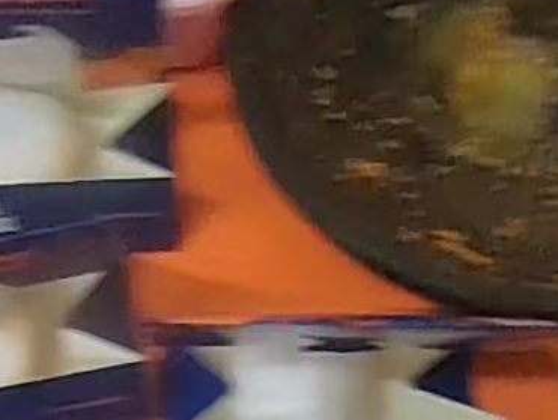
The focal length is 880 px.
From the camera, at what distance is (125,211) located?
51.0 cm

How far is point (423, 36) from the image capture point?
568mm

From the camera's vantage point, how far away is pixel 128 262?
1.661 feet

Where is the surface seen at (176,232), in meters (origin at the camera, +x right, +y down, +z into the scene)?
(-0.061, 0.014, 0.516)

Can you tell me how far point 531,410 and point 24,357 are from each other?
27.7cm

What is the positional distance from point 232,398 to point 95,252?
12.4cm

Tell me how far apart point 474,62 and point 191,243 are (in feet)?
0.68

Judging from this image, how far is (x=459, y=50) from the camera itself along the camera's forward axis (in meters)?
0.57

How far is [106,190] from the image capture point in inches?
20.08

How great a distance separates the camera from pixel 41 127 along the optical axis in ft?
1.65

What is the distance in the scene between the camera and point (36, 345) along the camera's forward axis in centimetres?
45.1

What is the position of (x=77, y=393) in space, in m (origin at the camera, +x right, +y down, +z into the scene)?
(-0.108, 0.098, 0.455)

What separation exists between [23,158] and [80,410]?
5.86 inches

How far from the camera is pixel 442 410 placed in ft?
1.48

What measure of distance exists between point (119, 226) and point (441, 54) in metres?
0.23

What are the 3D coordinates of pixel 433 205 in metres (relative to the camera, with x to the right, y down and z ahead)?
(0.087, -0.001, 0.508)

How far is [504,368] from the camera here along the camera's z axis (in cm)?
48.8

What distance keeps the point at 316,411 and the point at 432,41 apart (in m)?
0.25
